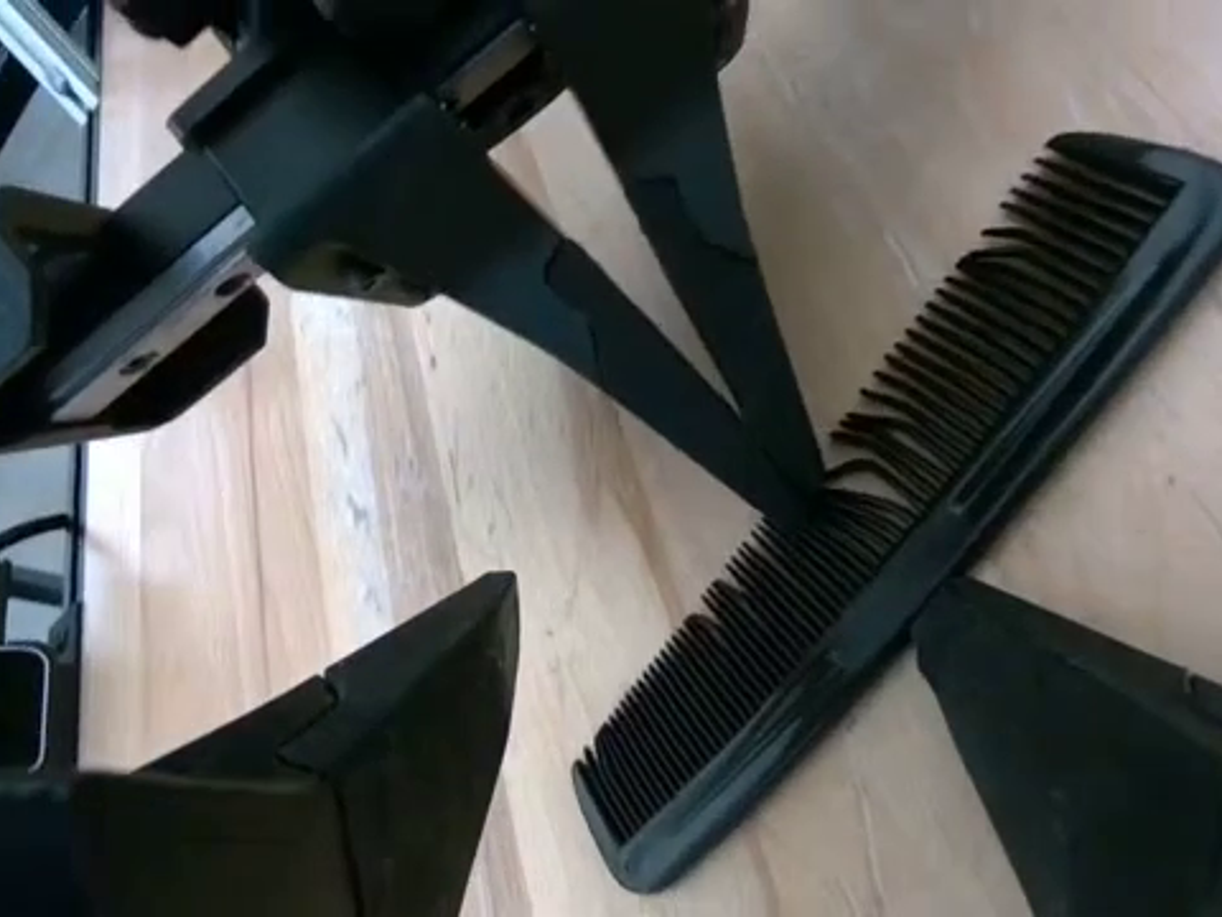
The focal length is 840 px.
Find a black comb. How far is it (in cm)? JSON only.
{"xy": [1055, 306], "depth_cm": 12.2}
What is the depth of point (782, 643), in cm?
13.8
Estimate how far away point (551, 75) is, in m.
0.124
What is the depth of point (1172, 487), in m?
0.110
